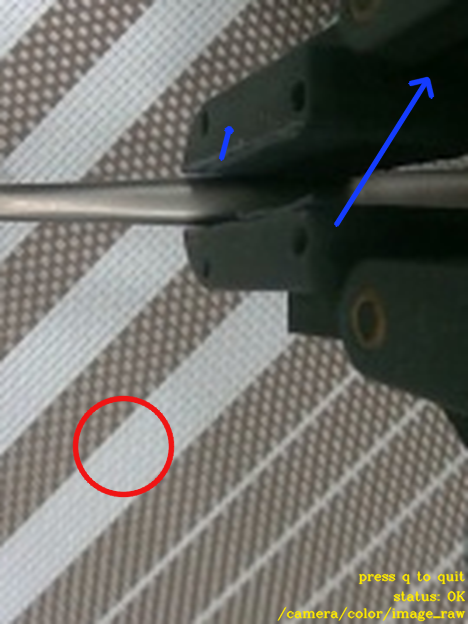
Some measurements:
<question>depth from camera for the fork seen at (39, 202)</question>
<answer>Around 10.0 centimeters.</answer>
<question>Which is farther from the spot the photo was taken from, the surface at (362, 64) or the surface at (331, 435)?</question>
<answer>The surface at (331, 435).</answer>
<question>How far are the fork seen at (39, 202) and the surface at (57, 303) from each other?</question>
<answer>Around 3.8 centimeters.</answer>
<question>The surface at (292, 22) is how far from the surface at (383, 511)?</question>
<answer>Around 9.2 centimeters.</answer>
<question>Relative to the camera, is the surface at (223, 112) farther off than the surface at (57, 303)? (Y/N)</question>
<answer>N.</answer>
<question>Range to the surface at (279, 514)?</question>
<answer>Around 14.6 centimeters.</answer>
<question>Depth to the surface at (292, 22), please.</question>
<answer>Around 12.9 centimeters.</answer>
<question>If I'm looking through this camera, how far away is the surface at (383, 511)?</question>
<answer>Around 14.8 centimeters.</answer>
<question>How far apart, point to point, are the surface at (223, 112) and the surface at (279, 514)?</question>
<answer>Around 8.5 centimeters.</answer>
